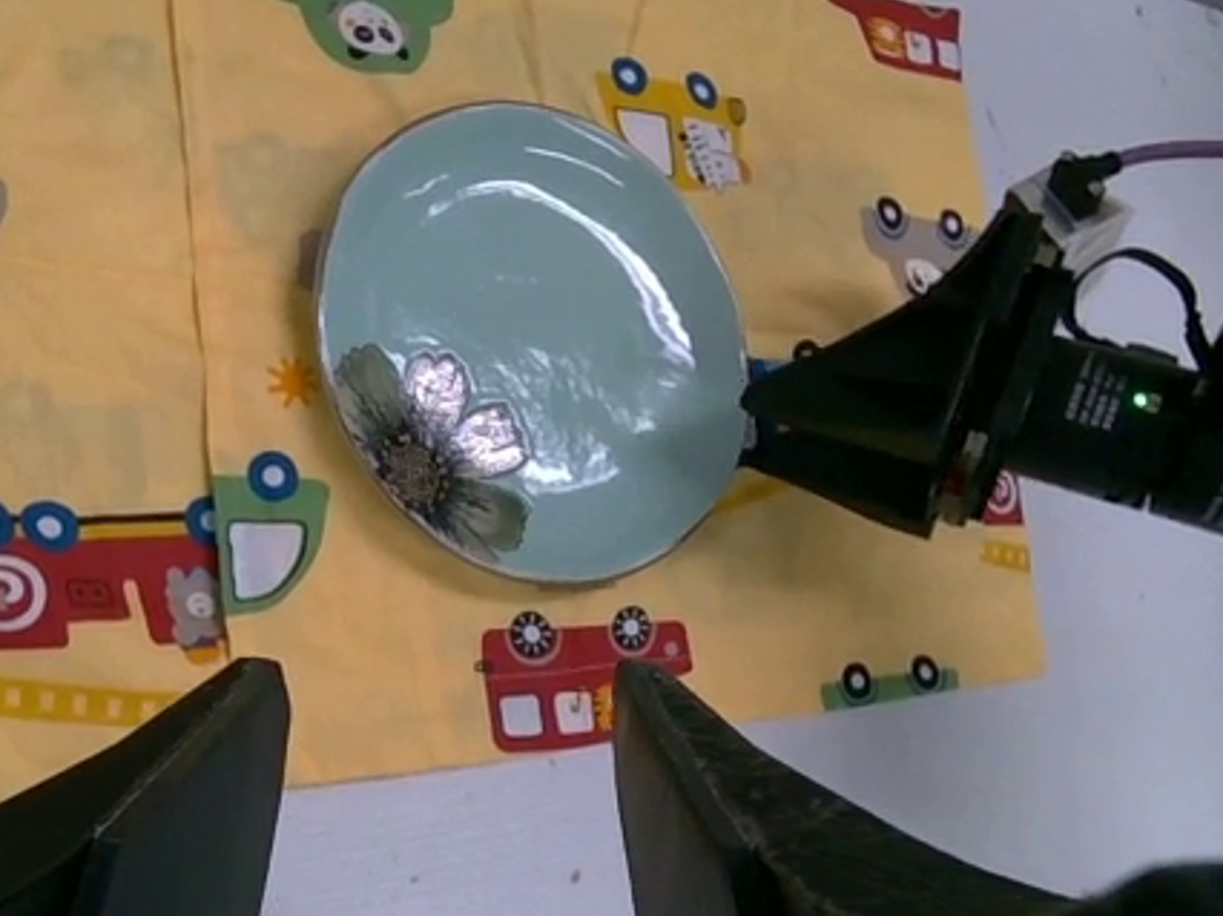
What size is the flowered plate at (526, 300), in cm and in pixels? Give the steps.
Actual size ≈ 19.3 cm
Opposite edges: (531, 107), (531, 578)
Size in the image = 578 - 107 = 471 px
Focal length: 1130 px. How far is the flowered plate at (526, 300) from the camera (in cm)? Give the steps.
Distance = focal length · actual size / size in the image = 1130 · 19.3 / 471 = 46.3 cm
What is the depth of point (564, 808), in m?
0.451
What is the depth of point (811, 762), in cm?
51.2
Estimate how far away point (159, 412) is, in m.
0.395
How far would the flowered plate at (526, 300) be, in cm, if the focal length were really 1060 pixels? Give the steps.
Distance = focal length · actual size / size in the image = 1060 · 19.3 / 471 = 43.4 cm
